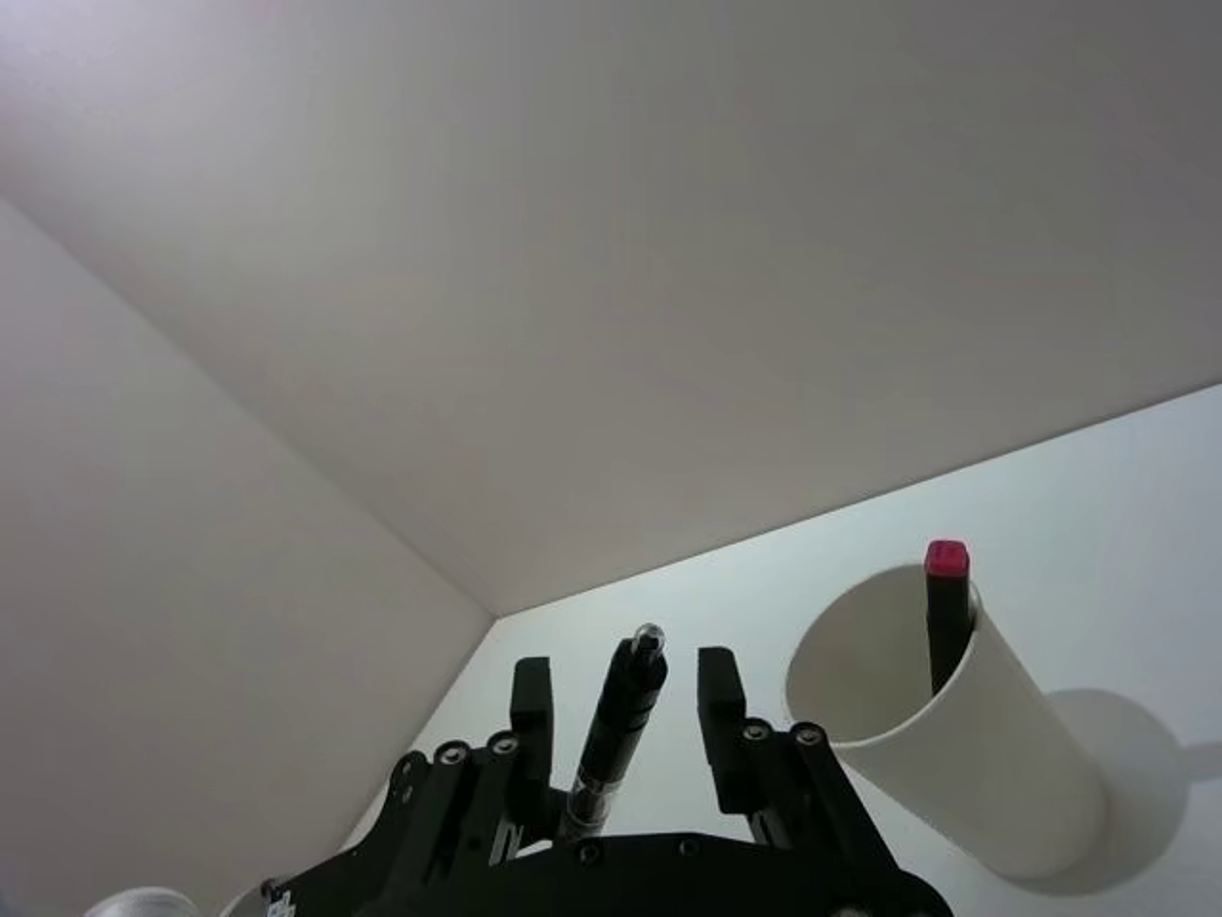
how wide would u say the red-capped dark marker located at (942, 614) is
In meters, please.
0.015 meters
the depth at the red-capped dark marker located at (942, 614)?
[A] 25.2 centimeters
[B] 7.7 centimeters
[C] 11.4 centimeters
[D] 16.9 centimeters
[A] 25.2 centimeters
